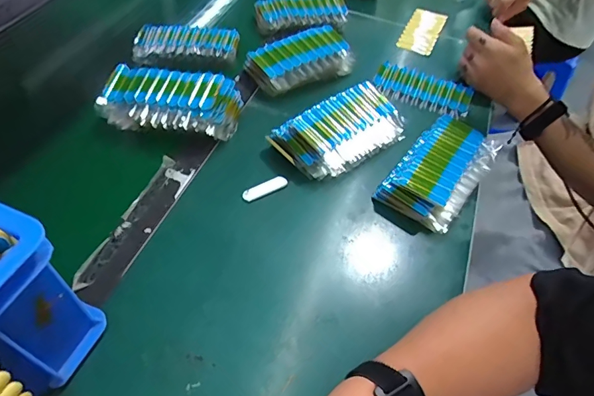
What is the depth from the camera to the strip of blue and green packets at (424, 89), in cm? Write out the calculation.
Opposite edges: (375, 74), (470, 105)
Real span across the line of sight ≈ 15.8 cm
Apparent span = √((470 - 375)² + (105 - 74)²) = 100 px
Focal length ≈ 410 px
Distance = focal length · real span / apparent span = 410 · 15.8 / 100 = 64.8 cm
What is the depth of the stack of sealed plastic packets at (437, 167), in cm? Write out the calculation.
Opposite edges: (468, 124), (405, 216)
Real span across the line of sight ≈ 14.3 cm
Apparent span = √((468 - 405)² + (216 - 124)²) = 112 px
Distance = focal length · real span / apparent span = 410 · 14.3 / 112 = 52.3 cm
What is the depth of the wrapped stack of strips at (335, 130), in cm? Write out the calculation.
Opposite edges: (289, 161), (390, 101)
Real span across the line of sight ≈ 15.7 cm
Apparent span = √((390 - 289)² + (161 - 101)²) = 117 px
Distance = focal length · real span / apparent span = 410 · 15.7 / 117 = 55.0 cm
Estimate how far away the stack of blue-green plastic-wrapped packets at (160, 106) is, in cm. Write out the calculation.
Opposite edges: (97, 97), (241, 113)
Real span across the line of sight ≈ 19.4 cm
Apparent span = √((241 - 97)² + (113 - 97)²) = 145 px
Distance = focal length · real span / apparent span = 410 · 19.4 / 145 = 54.9 cm
